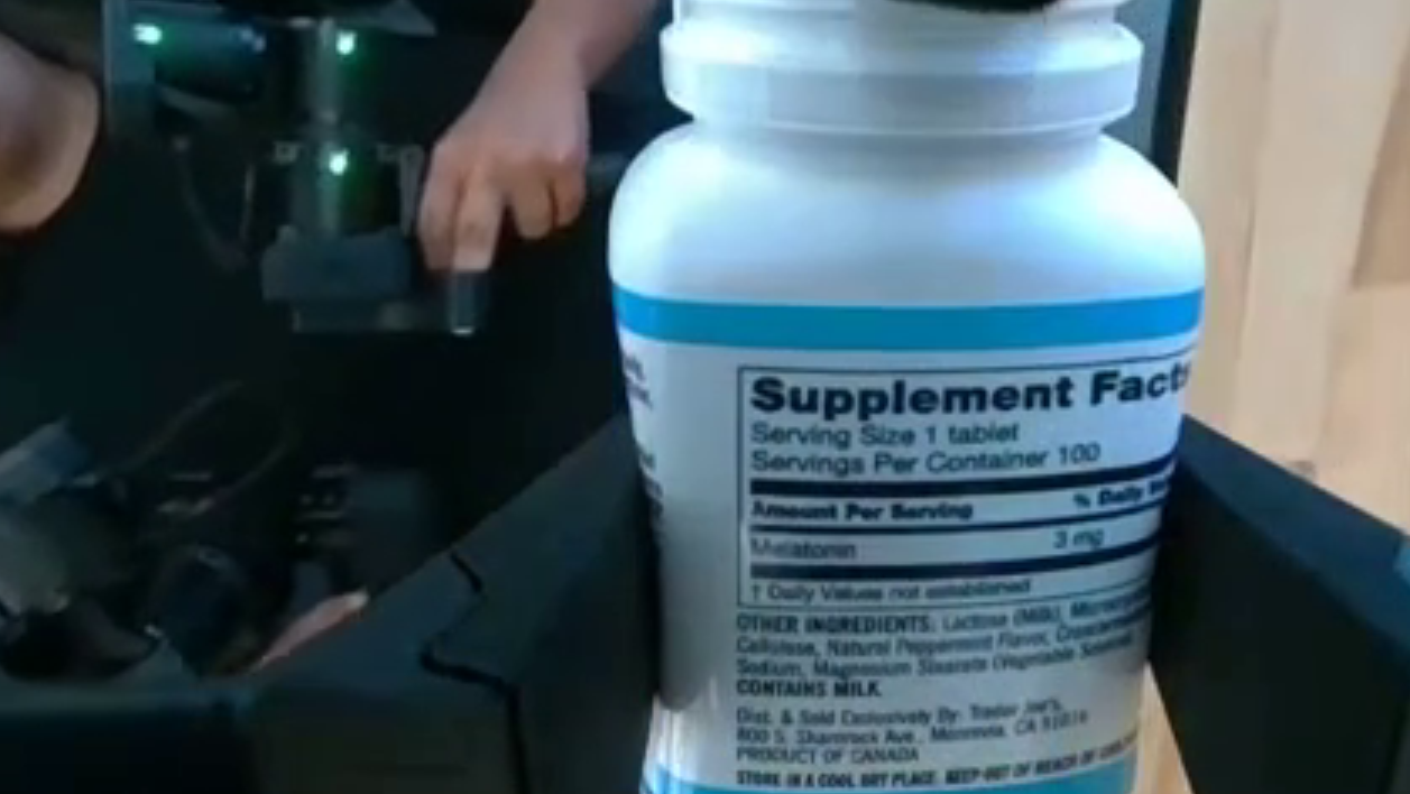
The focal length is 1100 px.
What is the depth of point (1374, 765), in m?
0.065
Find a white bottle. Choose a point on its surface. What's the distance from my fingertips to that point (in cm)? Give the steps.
Where the fingertips would meet: at (901, 455), depth ≈ 10.9 cm
White bottle: at (903, 254), depth ≈ 8.0 cm
Ahead = object depth - fingertip depth = 8.0 - 10.9 = -2.9 cm
Right of the fingertips ≈ -0.3 cm
Down from the fingertips ≈ -2.0 cm
Straight-line distance = √(ahead² + right² + down²) = √((-2.9)² + (-0.3)² + (-2.0)²) = 3.5 cm
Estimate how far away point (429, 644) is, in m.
0.062
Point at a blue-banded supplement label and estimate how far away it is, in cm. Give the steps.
Location: (903, 455)
Edge pixels: (662, 571), (1147, 574)
Apparent span = √((1147 - 662)² + (574 - 571)²) = 485 px
Physical span ≈ 3.9 cm
Depth = focal length · physical span / apparent span = 1100 · 3.9 / 485 = 8.8 cm
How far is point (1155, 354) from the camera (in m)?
0.084
